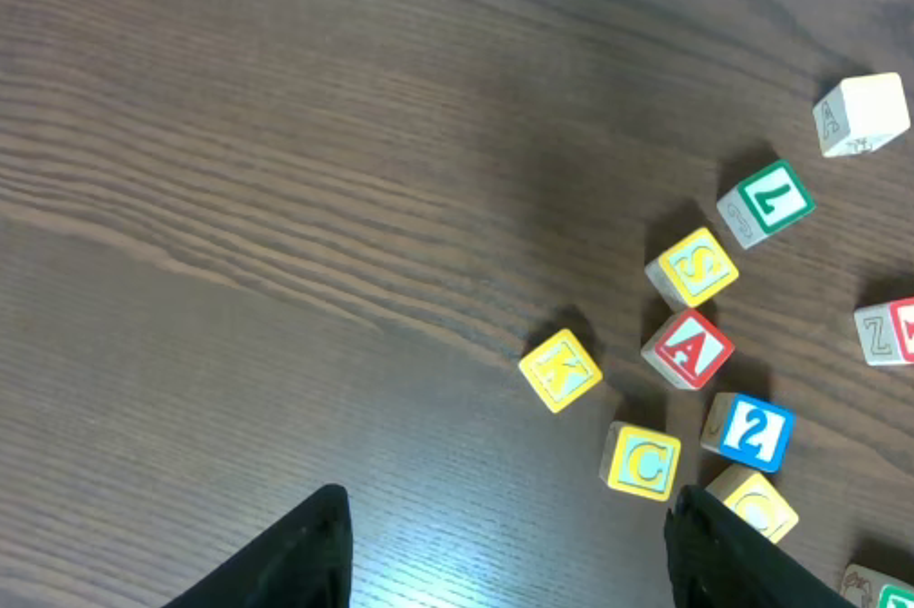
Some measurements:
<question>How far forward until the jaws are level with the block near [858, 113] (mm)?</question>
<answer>236 mm</answer>
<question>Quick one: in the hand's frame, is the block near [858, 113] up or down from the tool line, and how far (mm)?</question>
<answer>Up by 33 mm</answer>
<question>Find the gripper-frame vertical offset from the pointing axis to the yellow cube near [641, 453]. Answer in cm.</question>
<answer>Down by 10.9 cm</answer>
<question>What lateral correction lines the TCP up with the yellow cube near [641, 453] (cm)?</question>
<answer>Right by 6.5 cm</answer>
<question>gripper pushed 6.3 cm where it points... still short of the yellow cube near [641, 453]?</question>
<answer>Yes</answer>
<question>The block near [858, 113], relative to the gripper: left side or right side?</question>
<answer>Right</answer>
